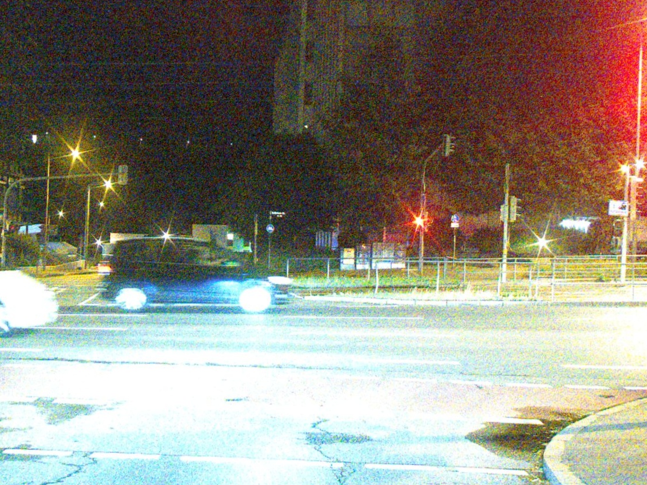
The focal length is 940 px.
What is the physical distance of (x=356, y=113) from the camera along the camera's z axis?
54895 millimetres

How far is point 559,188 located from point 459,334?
38573mm

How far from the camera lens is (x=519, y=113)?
60346 mm

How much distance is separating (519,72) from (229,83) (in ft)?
91.5

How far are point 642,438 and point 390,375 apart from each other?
4.24 meters

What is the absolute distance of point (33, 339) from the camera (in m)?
14.7

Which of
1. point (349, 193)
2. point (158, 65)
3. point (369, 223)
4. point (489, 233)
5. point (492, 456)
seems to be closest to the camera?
point (492, 456)

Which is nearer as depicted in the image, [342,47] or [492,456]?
[492,456]

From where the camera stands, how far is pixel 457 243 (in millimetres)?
59465

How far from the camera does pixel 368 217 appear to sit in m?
51.8

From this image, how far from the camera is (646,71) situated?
2024 inches

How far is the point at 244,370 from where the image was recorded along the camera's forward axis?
39.0 feet

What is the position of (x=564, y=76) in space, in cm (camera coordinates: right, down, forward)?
(1353, -891, 5388)

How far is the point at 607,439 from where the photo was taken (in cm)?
808

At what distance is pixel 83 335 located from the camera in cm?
1553

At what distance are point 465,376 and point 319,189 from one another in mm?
47252

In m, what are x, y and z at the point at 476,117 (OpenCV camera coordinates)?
(8.70, -6.80, 54.32)

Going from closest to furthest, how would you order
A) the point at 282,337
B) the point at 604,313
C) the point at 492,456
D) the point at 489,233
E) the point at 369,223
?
the point at 492,456, the point at 282,337, the point at 604,313, the point at 369,223, the point at 489,233

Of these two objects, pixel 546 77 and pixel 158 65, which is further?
pixel 546 77

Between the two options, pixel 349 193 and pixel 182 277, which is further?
pixel 349 193

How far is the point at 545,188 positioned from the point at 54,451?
48750 mm

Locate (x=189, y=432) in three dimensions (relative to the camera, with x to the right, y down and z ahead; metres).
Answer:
(-1.13, 1.52, 7.80)

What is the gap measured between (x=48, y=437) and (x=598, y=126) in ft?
159
